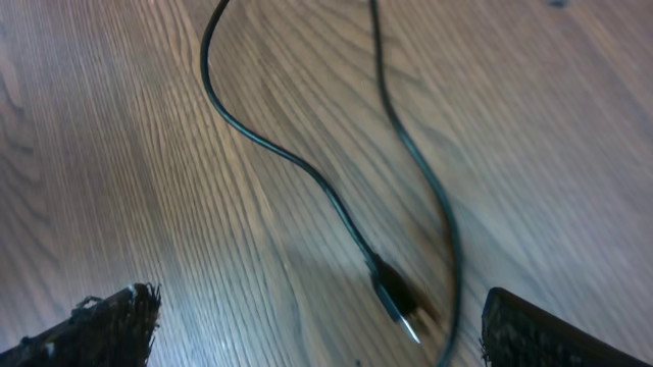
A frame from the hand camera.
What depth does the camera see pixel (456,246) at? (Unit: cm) 18.2 cm
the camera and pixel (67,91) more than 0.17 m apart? yep
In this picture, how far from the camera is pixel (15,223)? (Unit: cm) 25.7 cm
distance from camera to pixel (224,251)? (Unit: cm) 21.3 cm
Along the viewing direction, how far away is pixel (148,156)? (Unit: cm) 23.8 cm
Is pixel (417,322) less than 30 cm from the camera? yep
